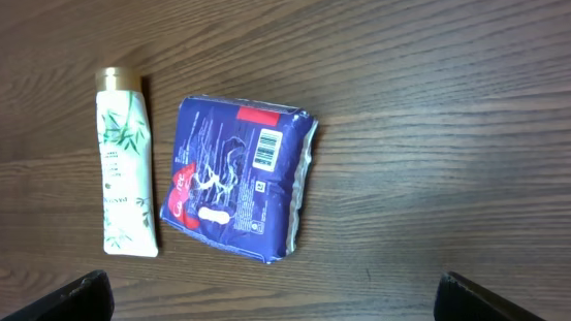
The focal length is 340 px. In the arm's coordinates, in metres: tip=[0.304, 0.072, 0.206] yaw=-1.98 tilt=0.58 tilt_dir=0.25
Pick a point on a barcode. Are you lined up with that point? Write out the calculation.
Barcode: at (268, 143)
Going straight down, the gripper lands at: (366, 211)
Error right in the image: about -0.070 m
Error up in the image: about 0.057 m
Image right, in the arm's axes = (cos(yaw), sin(yaw)) = (cos(-1.98), sin(-1.98)) = (-0.398, -0.917)
Image up, in the arm's axes = (-sin(yaw), cos(yaw)) = (0.917, -0.398)
Move = error right * image right + error up * image up = -0.070 * (-0.398, -0.917) + 0.057 * (0.917, -0.398) = (0.080, 0.042) m
Goal = tip + move = (0.304, 0.072) + (0.080, 0.042) = (0.384, 0.114) m
Length of the move = sqrt(0.080^2 + 0.042^2) = 0.090 m
Lined up (within 0.02 m)? 0.090 >= 0.02, so no
